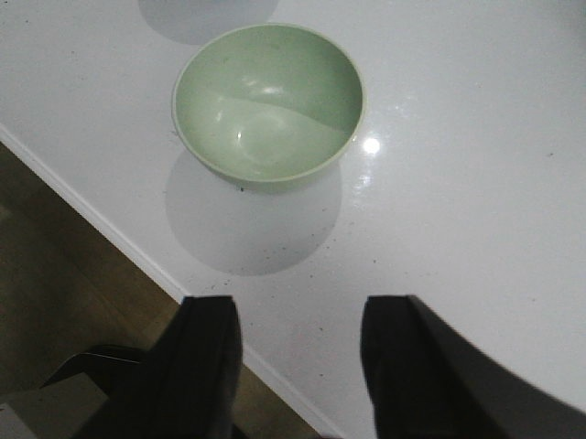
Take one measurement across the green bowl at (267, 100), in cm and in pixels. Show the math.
Actual size ≈ 12.8 cm
Edge pixels: (173, 103), (362, 103)
Apparent size = 362 − 173 = 189 px
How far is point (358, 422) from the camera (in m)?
0.287
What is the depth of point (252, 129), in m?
0.357
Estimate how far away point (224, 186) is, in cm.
35.3
